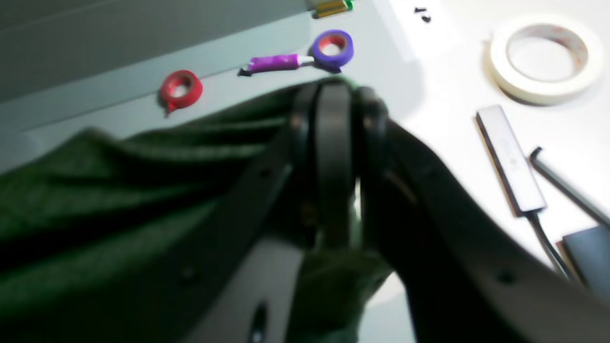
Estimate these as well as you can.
Relative to the camera, the spot at (394, 53) sits at a depth of 17.9 in.
With the spot at (434, 207) set to zero depth, the spot at (182, 28) sits at 17.3 in.
The camera is separated from the spot at (499, 116) by 14.9 in.
The distance between the lens and the spot at (455, 135) is 15.5 in.
Taking depth into account, the spot at (394, 53) and the spot at (499, 116) are 5.9 in apart.
The spot at (593, 19) appears at a camera distance of 15.9 in.
